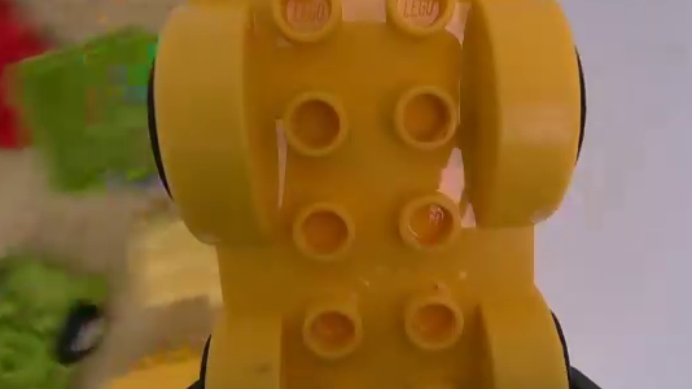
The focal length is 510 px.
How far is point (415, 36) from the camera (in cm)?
7.2
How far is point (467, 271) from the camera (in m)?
0.081
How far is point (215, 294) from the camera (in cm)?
26.0
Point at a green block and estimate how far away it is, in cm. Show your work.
Position in the image: (91, 106)
Opposite edges: (81, 43), (106, 180)
Size in the image = sqrt((106 - 81)^2 + (180 - 43)^2) = 139 px
Physical size: about 6.1 cm
Depth = focal length * physical size / size in the image = 510 * 6.1 / 139 = 22.4 cm
